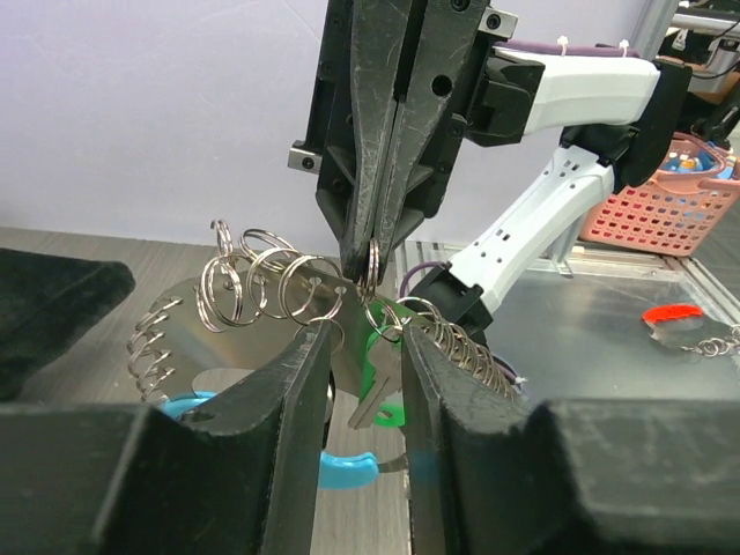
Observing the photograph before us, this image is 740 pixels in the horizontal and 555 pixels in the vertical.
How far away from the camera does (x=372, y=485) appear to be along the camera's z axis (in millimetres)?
451

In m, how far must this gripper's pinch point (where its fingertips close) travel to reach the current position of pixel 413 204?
0.088

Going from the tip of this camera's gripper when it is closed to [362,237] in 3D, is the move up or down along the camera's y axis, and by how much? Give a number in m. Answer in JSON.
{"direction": "up", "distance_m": 0.031}

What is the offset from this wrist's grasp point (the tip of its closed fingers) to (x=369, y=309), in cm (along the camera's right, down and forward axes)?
(0.2, -0.7, 0.4)

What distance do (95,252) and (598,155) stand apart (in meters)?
0.721

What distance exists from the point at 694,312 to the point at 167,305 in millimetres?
821

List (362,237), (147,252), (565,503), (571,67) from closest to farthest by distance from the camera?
(565,503) → (362,237) → (571,67) → (147,252)

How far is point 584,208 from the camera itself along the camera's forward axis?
0.482 metres

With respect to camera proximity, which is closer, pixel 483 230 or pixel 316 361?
pixel 316 361

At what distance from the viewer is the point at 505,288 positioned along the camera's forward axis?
1.566 feet

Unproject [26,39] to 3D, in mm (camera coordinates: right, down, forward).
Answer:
(-473, -329, 618)

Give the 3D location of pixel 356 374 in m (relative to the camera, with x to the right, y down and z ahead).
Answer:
(-0.005, 0.034, 0.163)

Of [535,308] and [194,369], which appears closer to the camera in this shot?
[194,369]

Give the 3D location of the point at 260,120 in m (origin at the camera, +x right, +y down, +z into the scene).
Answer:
(-0.166, -0.241, 0.687)

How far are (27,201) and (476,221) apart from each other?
0.776 m

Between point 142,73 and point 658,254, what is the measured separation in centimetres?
95.4

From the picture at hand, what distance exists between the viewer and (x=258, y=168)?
732 mm

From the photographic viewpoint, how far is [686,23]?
2.308 feet

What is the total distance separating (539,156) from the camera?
738mm

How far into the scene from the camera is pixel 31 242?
2.352 ft

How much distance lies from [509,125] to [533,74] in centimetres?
3.9

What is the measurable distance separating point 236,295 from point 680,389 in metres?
0.654

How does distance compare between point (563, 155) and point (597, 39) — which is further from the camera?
point (597, 39)

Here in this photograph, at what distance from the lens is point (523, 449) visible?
4.1cm

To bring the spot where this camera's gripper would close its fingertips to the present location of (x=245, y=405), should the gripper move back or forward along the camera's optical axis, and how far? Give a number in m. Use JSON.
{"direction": "back", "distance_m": 0.071}

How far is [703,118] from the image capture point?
1.010m

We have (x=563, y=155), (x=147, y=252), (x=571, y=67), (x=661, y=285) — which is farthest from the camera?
(x=661, y=285)
